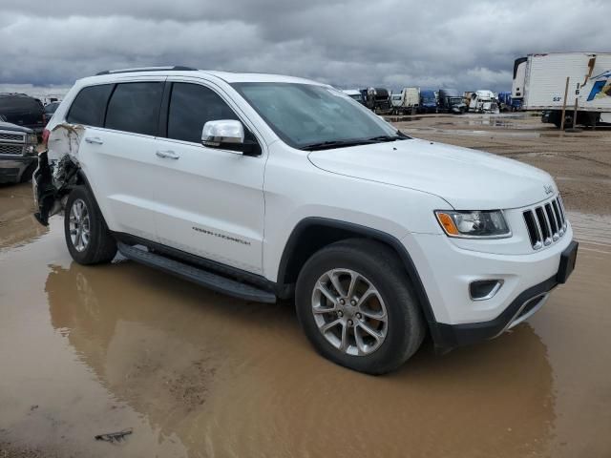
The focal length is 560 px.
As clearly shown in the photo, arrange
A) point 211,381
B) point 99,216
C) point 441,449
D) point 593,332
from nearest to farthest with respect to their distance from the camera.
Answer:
point 441,449, point 211,381, point 593,332, point 99,216

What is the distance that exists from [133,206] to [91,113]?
4.19 ft

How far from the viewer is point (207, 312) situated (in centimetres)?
454

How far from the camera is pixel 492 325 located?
307 centimetres

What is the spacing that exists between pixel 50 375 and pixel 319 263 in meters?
1.83

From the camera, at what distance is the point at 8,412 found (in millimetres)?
3119

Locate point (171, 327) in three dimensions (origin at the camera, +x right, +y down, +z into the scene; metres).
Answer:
(-1.01, 0.75, 4.25)

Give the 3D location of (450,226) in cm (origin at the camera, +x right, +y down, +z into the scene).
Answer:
(77, -1, 301)

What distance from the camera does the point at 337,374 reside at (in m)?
3.51

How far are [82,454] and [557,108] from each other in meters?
27.4

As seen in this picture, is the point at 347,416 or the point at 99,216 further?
the point at 99,216

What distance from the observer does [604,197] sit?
8.80 meters

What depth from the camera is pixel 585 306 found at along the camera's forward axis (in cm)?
455

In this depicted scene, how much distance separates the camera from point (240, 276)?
403cm

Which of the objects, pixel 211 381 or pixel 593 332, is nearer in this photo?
pixel 211 381

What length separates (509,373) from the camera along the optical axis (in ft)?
11.7

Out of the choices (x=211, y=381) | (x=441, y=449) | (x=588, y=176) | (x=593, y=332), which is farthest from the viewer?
(x=588, y=176)

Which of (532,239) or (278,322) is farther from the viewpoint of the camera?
(278,322)

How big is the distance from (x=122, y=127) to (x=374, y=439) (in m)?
3.46

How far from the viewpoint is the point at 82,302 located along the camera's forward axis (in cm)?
481

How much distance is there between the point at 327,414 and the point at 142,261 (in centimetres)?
231

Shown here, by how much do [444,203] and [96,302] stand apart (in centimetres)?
319

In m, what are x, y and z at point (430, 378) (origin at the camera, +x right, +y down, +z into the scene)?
(0.78, 0.93, 3.51)
